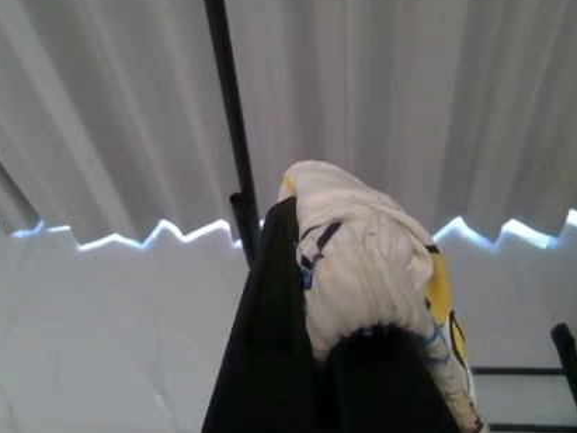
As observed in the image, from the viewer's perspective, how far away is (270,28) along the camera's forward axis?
1026 mm

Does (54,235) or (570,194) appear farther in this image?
(54,235)

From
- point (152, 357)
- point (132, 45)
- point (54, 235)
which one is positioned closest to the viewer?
point (132, 45)

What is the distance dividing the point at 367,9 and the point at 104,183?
900 mm

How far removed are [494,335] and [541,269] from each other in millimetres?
270

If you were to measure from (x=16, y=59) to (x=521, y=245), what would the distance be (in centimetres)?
150.2

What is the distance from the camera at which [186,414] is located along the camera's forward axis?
1.19 meters

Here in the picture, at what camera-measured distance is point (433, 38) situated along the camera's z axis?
1.03 m

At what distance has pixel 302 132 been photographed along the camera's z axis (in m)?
1.24

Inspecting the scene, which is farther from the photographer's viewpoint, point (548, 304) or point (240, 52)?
point (548, 304)

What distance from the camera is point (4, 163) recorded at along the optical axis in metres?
1.36

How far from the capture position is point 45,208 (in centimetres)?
151.3

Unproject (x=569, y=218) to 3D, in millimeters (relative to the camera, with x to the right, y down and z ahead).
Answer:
(851, 8, 1448)

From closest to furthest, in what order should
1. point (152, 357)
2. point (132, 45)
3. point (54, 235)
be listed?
point (132, 45) < point (152, 357) < point (54, 235)

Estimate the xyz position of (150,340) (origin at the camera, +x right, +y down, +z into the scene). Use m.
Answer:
(-0.411, 0.369, 1.325)

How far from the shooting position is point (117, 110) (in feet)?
3.98

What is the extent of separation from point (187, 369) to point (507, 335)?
88.1 cm

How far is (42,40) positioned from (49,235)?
77.3 cm

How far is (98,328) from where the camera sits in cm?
135.5

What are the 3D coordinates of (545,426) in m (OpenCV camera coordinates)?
(0.602, 0.496, 1.105)

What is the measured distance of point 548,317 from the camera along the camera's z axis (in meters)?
1.29

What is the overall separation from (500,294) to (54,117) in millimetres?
1344
